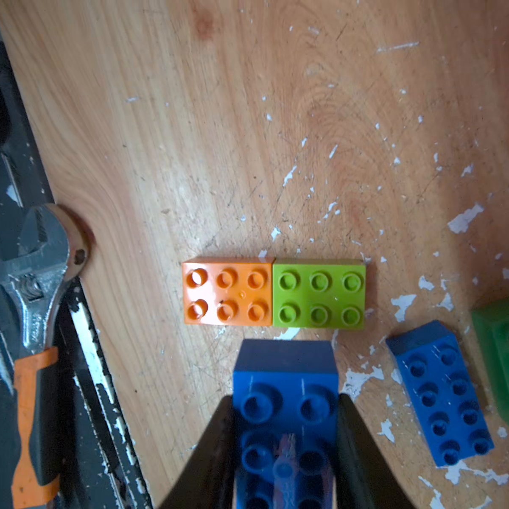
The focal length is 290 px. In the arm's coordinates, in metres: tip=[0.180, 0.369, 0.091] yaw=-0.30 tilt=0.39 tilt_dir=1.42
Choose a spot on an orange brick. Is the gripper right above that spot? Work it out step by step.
Orange brick: pixel (227, 291)
Spot straight below the gripper: (289, 411)
Offset right in the picture: about -0.037 m
Offset up in the picture: about 0.024 m
Picture right, in the arm's axes = (cos(yaw), sin(yaw)) = (cos(-0.30), sin(-0.30)) = (0.955, -0.296)
Picture up, in the arm's axes = (-sin(yaw), cos(yaw)) = (0.296, 0.955)
Move = offset right * picture right + offset up * picture up = -0.037 * (0.955, -0.296) + 0.024 * (0.296, 0.955) = (-0.028, 0.034) m
New position = tip + move = (0.180, 0.369) + (-0.028, 0.034) = (0.152, 0.403) m
Distance to move = sqrt((-0.028)^2 + 0.034^2) = 0.044 m
Lined up (within 0.02 m)? 0.044 >= 0.02, so no
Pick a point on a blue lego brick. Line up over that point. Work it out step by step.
Blue lego brick: pixel (284, 378)
Spot straight below the gripper: (289, 411)
Offset right in the picture: about -0.001 m
Offset up in the picture: about 0.016 m
Picture right, in the arm's axes = (cos(yaw), sin(yaw)) = (cos(-0.30), sin(-0.30)) = (0.955, -0.296)
Picture up, in the arm's axes = (-sin(yaw), cos(yaw)) = (0.296, 0.955)
Move = offset right * picture right + offset up * picture up = -0.001 * (0.955, -0.296) + 0.016 * (0.296, 0.955) = (0.004, 0.016) m
New position = tip + move = (0.180, 0.369) + (0.004, 0.016) = (0.184, 0.385) m
Distance to move = sqrt(0.004^2 + 0.016^2) = 0.016 m
Already lined up (within 0.02 m)? 0.016 < 0.02, so yes
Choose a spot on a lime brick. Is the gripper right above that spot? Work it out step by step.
Lime brick: pixel (317, 293)
Spot straight below the gripper: (289, 411)
Offset right in the picture: about 0.011 m
Offset up in the picture: about 0.024 m
Picture right, in the arm's axes = (cos(yaw), sin(yaw)) = (cos(-0.30), sin(-0.30)) = (0.955, -0.296)
Picture up, in the arm's axes = (-sin(yaw), cos(yaw)) = (0.296, 0.955)
Move = offset right * picture right + offset up * picture up = 0.011 * (0.955, -0.296) + 0.024 * (0.296, 0.955) = (0.018, 0.020) m
New position = tip + move = (0.180, 0.369) + (0.018, 0.020) = (0.198, 0.389) m
Distance to move = sqrt(0.018^2 + 0.020^2) = 0.027 m
Lined up (within 0.02 m)? 0.027 >= 0.02, so no
